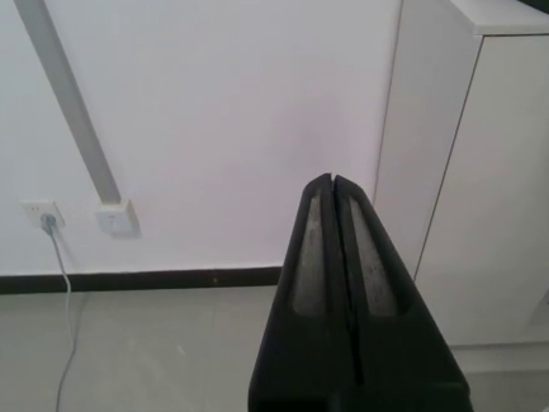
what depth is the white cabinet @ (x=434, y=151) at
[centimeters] About 47.0 centimeters.
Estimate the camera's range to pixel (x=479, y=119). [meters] That's 0.402 meters.
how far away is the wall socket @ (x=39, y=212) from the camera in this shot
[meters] The camera is 0.792 meters from the wall socket @ (x=39, y=212).
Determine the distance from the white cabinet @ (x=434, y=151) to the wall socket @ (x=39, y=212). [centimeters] That's roughly 70.5 centimeters.
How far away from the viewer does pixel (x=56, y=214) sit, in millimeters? Around 799 millimeters.
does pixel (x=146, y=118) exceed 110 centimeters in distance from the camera No.
